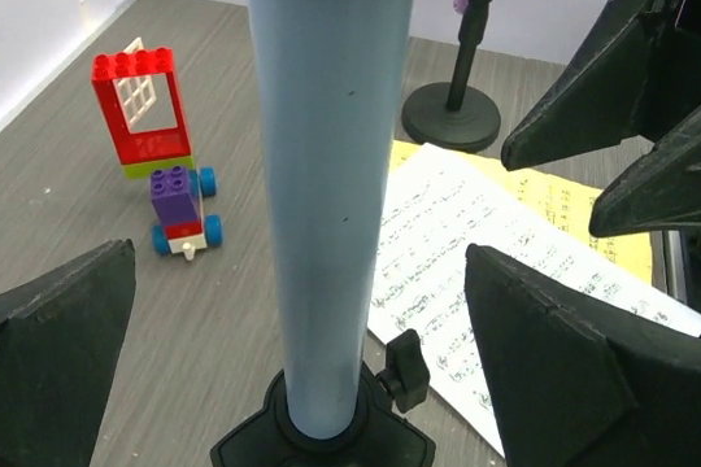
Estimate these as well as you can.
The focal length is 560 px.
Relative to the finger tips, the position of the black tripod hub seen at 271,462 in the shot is lower.
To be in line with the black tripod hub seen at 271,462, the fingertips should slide 0.7cm left.
